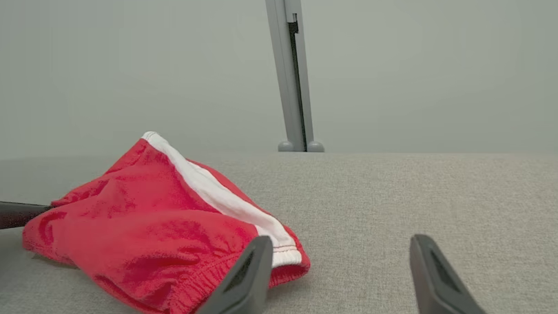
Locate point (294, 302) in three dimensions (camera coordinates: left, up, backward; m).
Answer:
(-0.009, -0.101, -0.226)

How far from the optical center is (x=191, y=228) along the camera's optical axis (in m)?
0.242

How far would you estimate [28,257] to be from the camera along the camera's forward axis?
0.316 meters

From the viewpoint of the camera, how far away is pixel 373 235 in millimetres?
279

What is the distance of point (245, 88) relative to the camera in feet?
2.650

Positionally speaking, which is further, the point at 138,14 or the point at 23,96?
the point at 23,96

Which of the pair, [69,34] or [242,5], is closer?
[242,5]

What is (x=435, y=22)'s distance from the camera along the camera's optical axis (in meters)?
0.642

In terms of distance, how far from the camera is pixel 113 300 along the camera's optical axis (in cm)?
25.3

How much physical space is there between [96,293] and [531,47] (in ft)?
2.517

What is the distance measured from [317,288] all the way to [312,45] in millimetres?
589

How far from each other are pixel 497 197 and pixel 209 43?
652 mm

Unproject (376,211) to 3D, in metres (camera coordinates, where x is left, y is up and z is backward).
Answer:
(-0.092, -0.051, -0.312)

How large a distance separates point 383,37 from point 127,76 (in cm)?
57.7

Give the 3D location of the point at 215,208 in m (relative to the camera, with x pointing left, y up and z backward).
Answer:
(0.050, -0.042, -0.278)

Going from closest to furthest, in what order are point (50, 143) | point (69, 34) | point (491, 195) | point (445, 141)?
point (491, 195), point (445, 141), point (69, 34), point (50, 143)

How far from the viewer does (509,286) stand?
0.687ft

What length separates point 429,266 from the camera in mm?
80

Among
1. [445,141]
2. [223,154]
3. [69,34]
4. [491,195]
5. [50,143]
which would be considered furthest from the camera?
[50,143]

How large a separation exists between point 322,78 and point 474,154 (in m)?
0.397

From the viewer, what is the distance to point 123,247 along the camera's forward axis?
232mm

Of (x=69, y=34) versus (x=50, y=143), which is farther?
(x=50, y=143)

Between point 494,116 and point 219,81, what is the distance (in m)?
0.600
